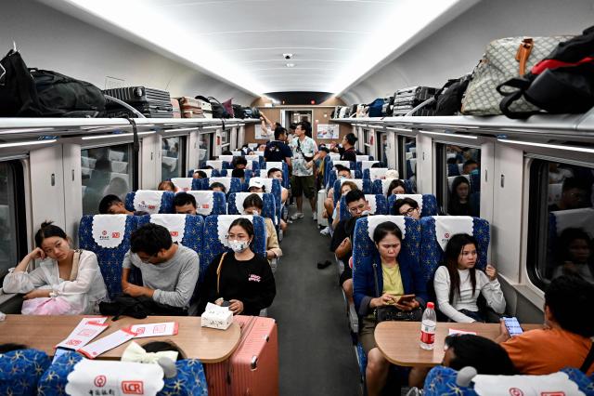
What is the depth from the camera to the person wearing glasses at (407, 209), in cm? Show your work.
Edges: (392, 209), (419, 209)
Real size parallel to the image plane ≈ 32.0 cm
Size in the image = 419 − 392 = 27 px
Focal length ≈ 430 px
Distance = focal length × real size ÷ size in the image = 430 × 32.0 ÷ 27 = 509.6 cm
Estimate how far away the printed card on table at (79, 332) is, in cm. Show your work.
Edges: (62, 348), (103, 317)
Real size parallel to the image plane ≈ 32.1 cm
Size in the image = √((103 − 62)² + (348 − 317)²) = 51 px
Distance = focal length × real size ÷ size in the image = 430 × 32.1 ÷ 51 = 270.6 cm
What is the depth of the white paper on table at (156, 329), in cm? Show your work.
Edges: (130, 331), (178, 328)
Real size parallel to the image plane ≈ 30.2 cm
Size in the image = √((178 − 130)² + (331 − 328)²) = 48 px
Distance = focal length × real size ÷ size in the image = 430 × 30.2 ÷ 48 = 270.5 cm
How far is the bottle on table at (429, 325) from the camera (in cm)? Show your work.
Edges: (430, 301), (426, 349)
Real size parallel to the image plane ≈ 27.8 cm
Size in the image = √((430 − 426)² + (349 − 301)²) = 48 px
Distance = focal length × real size ÷ size in the image = 430 × 27.8 ÷ 48 = 249.0 cm
